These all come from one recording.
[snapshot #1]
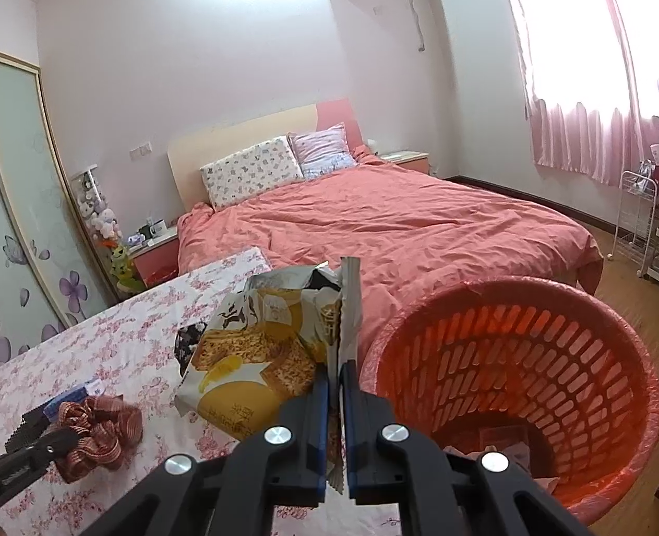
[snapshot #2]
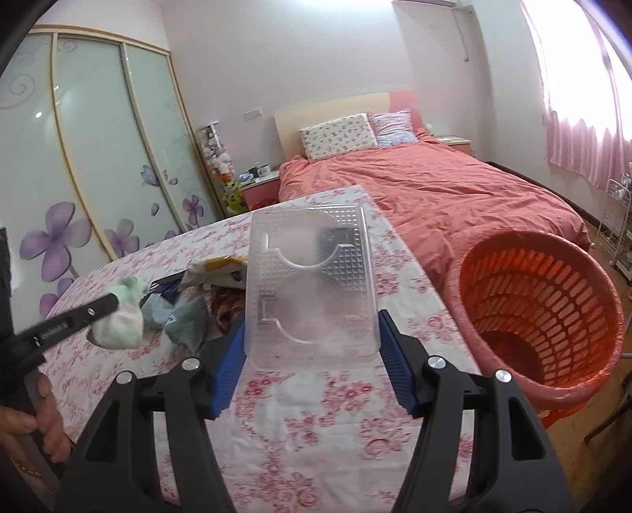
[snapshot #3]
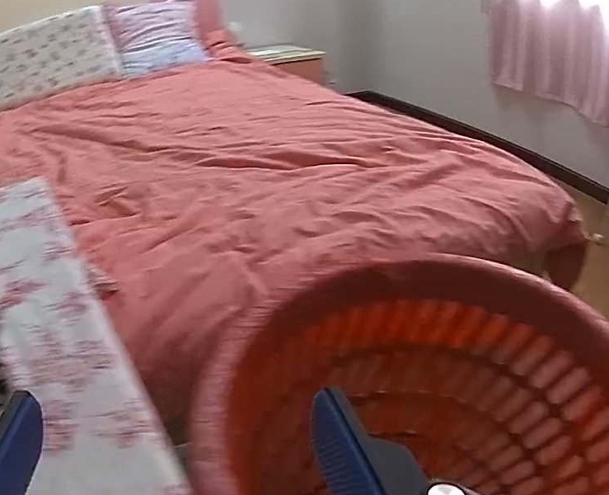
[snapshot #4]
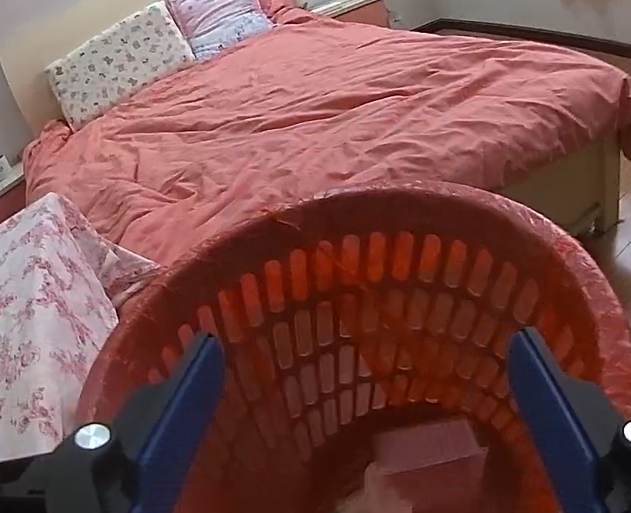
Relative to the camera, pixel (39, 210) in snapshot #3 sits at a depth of 1.4ft.
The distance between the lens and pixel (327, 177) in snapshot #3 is 3.6ft.
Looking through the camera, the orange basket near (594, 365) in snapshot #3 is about 1.0ft away.
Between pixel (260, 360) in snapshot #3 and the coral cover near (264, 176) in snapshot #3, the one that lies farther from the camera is the coral cover near (264, 176) in snapshot #3.
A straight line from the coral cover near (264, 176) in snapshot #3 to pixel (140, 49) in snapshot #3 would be 4.6ft long.
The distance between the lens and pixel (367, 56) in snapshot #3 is 10.6ft.
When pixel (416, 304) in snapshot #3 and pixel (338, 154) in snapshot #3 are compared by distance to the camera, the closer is pixel (416, 304) in snapshot #3.
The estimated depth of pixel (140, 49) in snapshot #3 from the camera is 6.9ft.
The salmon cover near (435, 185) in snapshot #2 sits 3.7ft from the camera.
